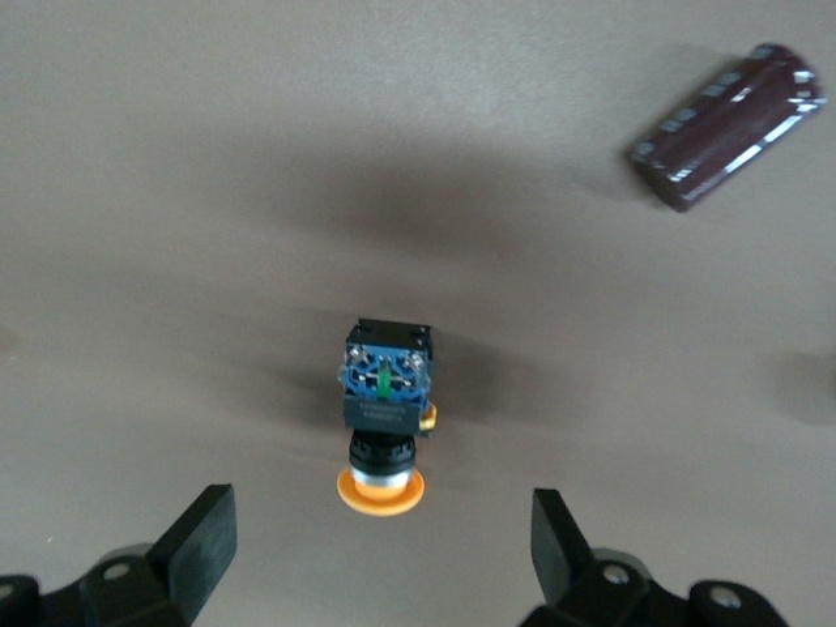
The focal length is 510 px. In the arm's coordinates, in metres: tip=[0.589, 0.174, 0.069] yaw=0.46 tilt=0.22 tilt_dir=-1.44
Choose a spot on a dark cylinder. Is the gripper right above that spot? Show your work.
Dark cylinder: pixel (755, 101)
Where the gripper would land: (401, 427)
Gap right in the picture: about 0.117 m
Gap up in the picture: about 0.122 m
Picture right, in the arm's axes = (cos(yaw), sin(yaw)) = (cos(0.46), sin(0.46)) = (0.896, 0.444)
Picture up, in the arm's axes = (-sin(yaw), cos(yaw)) = (-0.444, 0.896)
Move = gap right * picture right + gap up * picture up = 0.117 * (0.896, 0.444) + 0.122 * (-0.444, 0.896) = (0.051, 0.161) m
New position = tip + move = (0.589, 0.174) + (0.051, 0.161) = (0.640, 0.335) m
Length of the move = sqrt(0.051^2 + 0.161^2) = 0.169 m
Lined up (within 0.02 m)? 0.169 >= 0.02, so no
